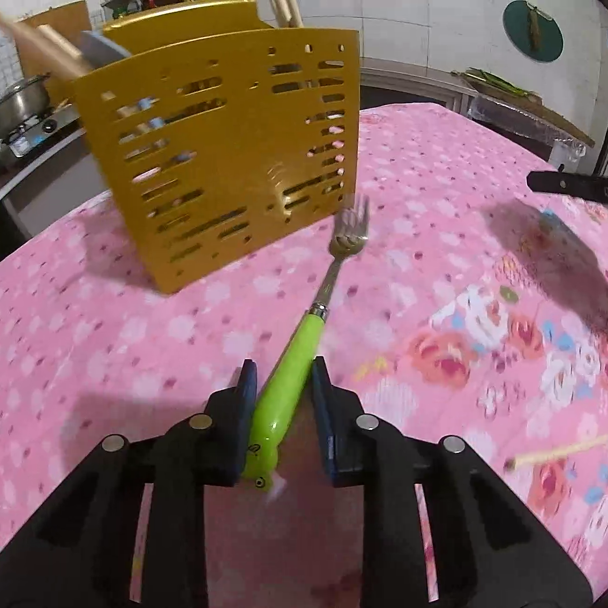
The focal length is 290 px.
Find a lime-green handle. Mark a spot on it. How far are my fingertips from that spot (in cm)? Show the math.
Where the fingertips would meet: pixel (281, 373), depth ≈ 13.1 cm
Lime-green handle: pixel (276, 406), depth ≈ 10.6 cm
Ahead = object depth - fingertip depth = 10.6 - 13.1 = -2.5 cm
Right of the fingertips ≈ -0.2 cm
Down from the fingertips ≈ 0.7 cm
Total distance = √(ahead² + right² + down²) = √((-2.5)² + (-0.2)² + 0.7²) = 2.6 cm
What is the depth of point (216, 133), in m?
0.12
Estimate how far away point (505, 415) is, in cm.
10.0
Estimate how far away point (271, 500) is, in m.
0.09
